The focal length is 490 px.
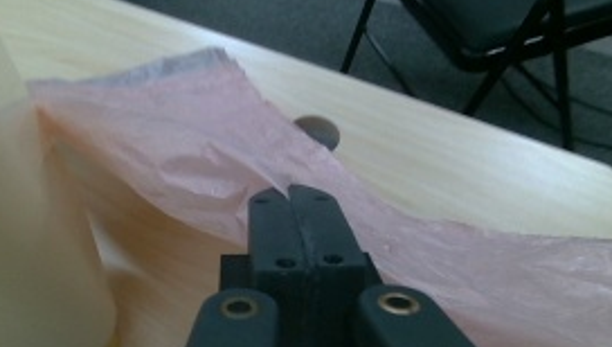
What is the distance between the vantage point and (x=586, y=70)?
1.488m

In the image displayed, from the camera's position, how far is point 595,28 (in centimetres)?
95.5

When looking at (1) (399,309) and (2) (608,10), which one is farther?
(2) (608,10)

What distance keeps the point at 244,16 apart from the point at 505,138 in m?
1.332

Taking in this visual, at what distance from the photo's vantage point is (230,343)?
0.203 ft

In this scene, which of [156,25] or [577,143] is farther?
[577,143]

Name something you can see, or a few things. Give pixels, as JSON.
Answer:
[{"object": "pink plastic bag", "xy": [219, 170]}]

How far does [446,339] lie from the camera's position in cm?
6.6

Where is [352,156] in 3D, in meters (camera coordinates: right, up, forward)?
(0.039, 0.014, 0.437)

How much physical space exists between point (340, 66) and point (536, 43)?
25.72 inches

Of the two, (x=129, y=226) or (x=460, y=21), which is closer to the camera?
(x=129, y=226)

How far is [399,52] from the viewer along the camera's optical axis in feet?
5.001

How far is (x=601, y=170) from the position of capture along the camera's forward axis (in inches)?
17.22

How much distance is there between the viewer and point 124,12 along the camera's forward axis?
1.824ft

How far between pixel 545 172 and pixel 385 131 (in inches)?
5.27

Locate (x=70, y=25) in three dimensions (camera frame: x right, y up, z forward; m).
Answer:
(-0.271, 0.170, 0.541)

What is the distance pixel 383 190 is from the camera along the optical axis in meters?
0.416

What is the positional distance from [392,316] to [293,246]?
2.5 cm
